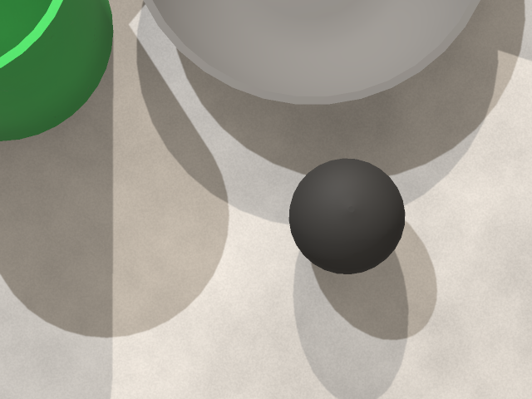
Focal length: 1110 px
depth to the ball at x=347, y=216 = 391 mm
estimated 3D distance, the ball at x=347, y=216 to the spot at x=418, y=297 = 59 mm
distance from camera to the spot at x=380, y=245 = 397 mm
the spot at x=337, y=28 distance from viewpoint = 439 mm
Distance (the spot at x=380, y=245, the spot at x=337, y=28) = 95 mm
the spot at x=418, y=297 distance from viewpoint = 430 mm
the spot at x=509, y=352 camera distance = 427 mm
